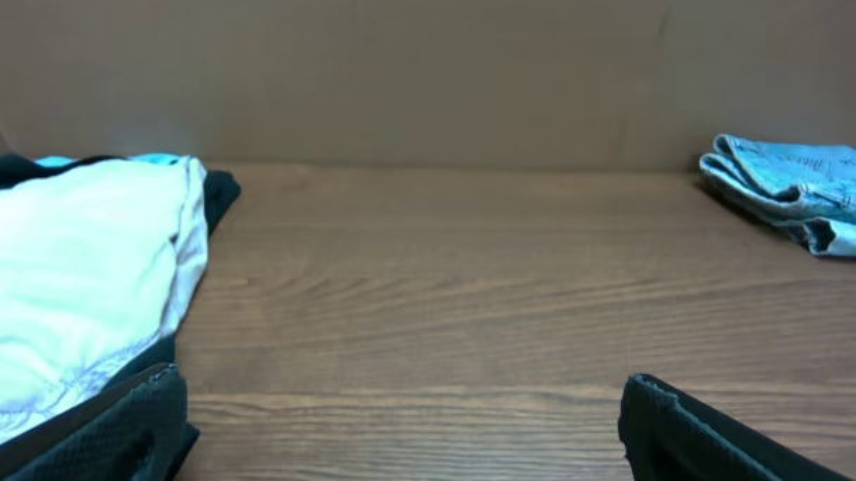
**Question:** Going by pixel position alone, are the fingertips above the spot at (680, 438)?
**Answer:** Yes.

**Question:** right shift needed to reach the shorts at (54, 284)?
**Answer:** no

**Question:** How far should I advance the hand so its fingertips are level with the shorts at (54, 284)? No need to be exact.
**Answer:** That'd be 18 cm.

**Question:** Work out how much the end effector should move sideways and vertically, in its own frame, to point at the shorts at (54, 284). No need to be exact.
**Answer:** It's 23 cm left and 9 cm down in the gripper's frame.

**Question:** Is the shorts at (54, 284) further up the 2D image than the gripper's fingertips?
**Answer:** Yes.

